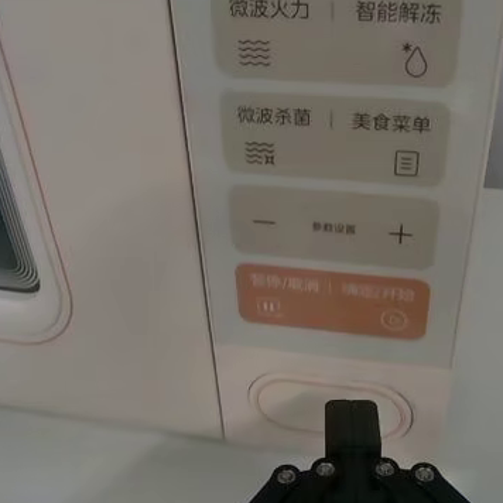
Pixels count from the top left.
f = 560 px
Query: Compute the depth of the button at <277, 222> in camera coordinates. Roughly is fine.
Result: 6in.
